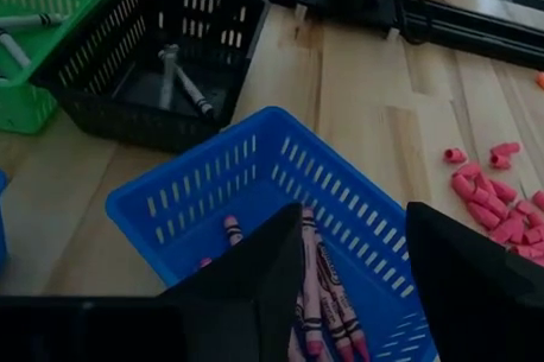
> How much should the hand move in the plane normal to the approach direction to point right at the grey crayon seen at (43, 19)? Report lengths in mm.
Left by 232 millimetres, then up by 47 millimetres.
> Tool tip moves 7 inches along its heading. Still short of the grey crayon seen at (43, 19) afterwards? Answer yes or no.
Yes.
